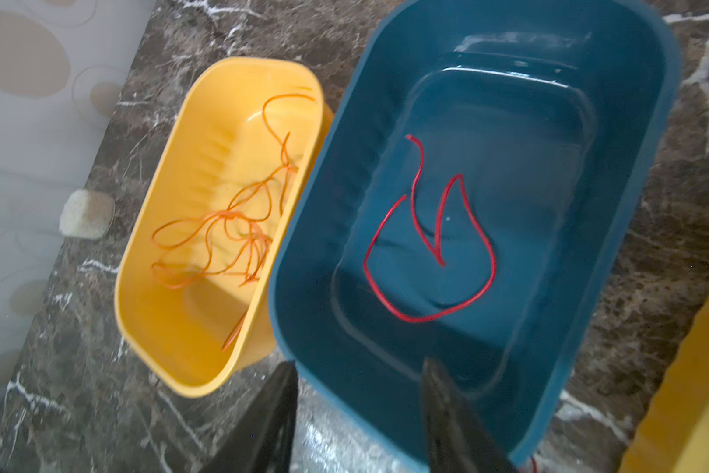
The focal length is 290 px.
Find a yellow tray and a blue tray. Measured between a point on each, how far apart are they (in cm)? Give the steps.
Yellow tray: at (220, 152), depth ≈ 31.4 cm
Blue tray: at (530, 77), depth ≈ 20.8 cm
Gap in the image plane ≈ 27.1 cm
Depth gap = 31.4 - 20.8 = 10.6 cm
Total distance = √(gap in the image plane² + depth gap²) = √(27.1² + 10.6²) = 29.1 cm
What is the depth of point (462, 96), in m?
0.231
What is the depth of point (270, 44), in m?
0.347
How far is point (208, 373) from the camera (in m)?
0.223
